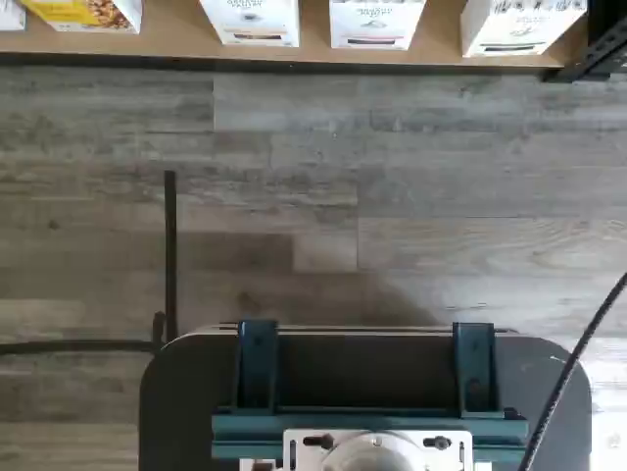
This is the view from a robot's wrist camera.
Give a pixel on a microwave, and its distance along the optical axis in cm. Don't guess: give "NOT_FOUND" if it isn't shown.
NOT_FOUND

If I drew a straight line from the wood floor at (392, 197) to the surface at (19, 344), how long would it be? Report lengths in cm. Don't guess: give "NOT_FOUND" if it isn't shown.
68.1 centimetres.

